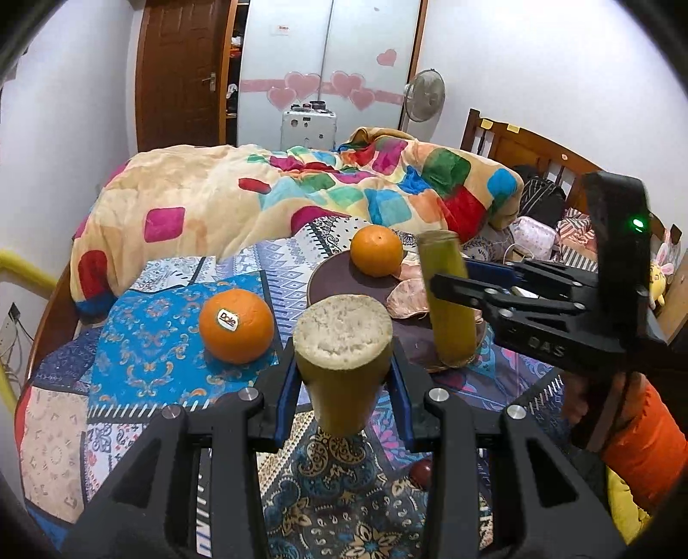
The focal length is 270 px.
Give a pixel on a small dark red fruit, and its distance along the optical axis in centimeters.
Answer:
(421, 473), 13.6 centimeters

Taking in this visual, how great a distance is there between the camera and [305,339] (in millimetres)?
96

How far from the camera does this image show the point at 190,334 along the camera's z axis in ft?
0.75

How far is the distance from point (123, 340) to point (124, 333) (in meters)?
0.01

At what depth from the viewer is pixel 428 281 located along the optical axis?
0.19 metres

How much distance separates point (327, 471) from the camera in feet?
0.48

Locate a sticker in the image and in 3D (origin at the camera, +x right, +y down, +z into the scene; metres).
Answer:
(228, 319), at (-0.089, 0.032, 0.186)

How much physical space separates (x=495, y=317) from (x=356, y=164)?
103.0cm

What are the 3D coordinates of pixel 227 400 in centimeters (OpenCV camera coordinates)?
(-3.8, 4.0, 7.2)

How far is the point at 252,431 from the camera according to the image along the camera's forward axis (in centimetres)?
6.5

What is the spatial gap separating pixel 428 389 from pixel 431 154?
2.714 ft

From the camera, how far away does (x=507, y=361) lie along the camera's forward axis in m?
0.24

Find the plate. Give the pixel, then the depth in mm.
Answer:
(331, 279), 296 mm

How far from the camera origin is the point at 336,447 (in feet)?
0.54

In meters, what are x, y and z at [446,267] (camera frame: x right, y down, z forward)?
(0.072, -0.007, 0.180)

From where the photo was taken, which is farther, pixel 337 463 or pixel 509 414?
pixel 337 463

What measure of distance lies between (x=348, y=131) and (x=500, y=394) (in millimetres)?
2179

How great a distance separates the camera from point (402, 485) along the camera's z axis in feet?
0.46

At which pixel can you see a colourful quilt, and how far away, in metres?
(258, 193), 0.553 metres

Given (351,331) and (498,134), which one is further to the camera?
(498,134)

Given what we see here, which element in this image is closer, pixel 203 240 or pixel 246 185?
pixel 203 240
